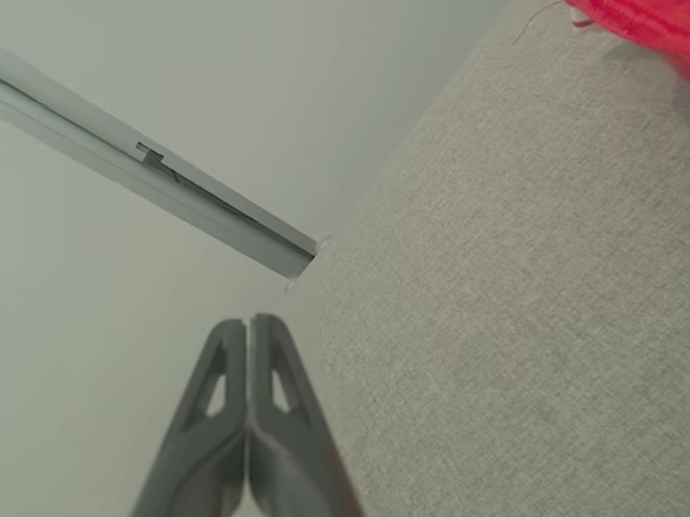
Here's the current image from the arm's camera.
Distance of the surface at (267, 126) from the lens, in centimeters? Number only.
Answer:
72.1
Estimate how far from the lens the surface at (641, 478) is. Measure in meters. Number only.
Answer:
0.176
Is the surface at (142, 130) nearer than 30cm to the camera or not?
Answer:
no
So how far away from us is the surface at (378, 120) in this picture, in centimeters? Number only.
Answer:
74.7
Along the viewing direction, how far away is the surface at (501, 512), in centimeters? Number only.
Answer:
20.1
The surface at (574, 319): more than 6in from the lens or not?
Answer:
yes
